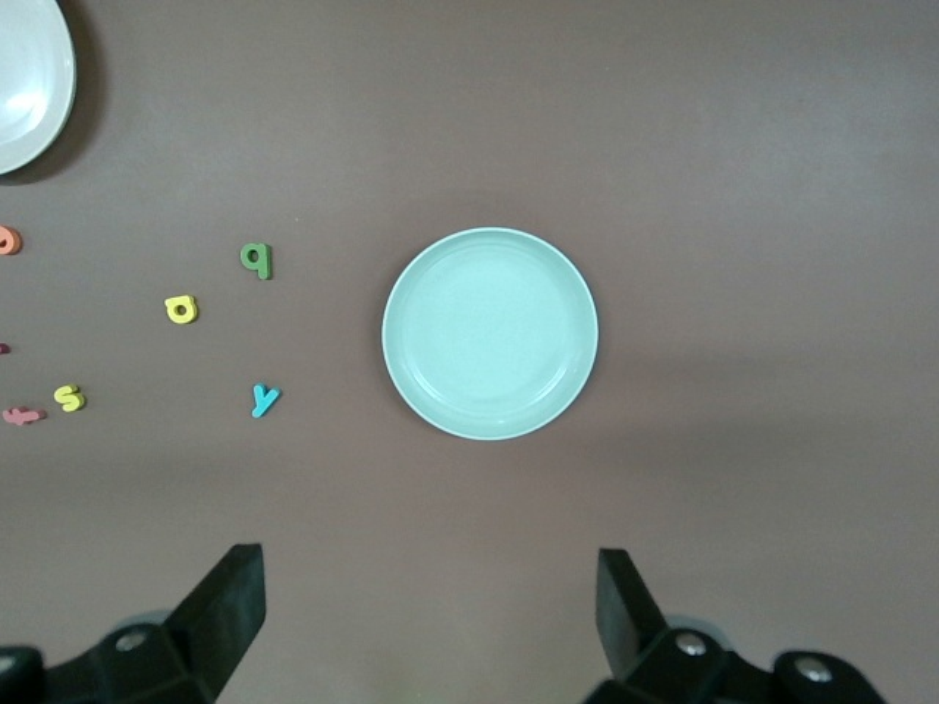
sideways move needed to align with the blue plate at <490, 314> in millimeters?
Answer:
right by 31
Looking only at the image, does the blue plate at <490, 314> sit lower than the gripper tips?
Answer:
no
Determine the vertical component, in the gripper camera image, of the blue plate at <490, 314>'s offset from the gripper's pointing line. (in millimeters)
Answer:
up by 53
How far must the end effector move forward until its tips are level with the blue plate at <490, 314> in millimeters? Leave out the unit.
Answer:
385
